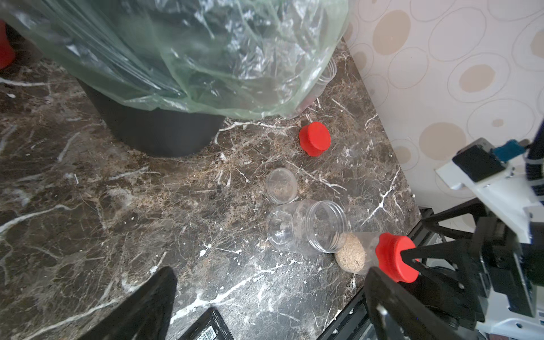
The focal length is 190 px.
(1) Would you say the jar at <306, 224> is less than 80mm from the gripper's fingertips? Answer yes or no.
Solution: no
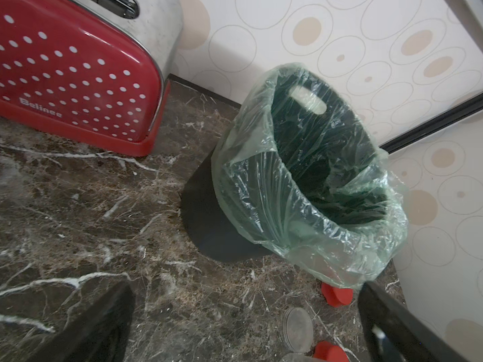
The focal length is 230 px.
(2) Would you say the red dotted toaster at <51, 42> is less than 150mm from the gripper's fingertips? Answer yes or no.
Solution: no
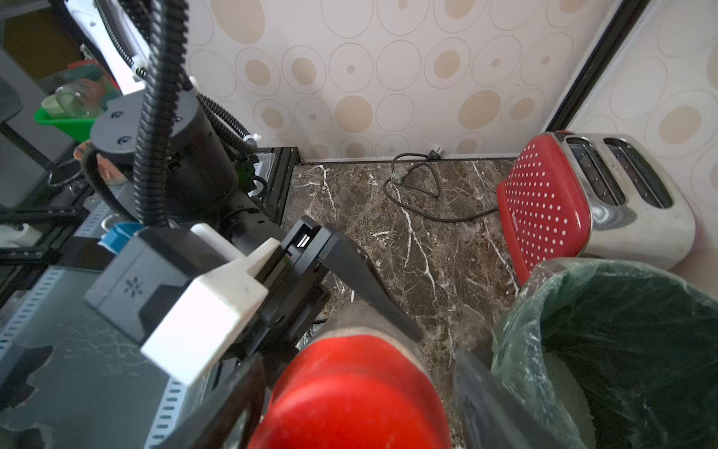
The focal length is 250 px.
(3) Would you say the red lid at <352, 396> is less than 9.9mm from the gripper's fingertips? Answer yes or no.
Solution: no
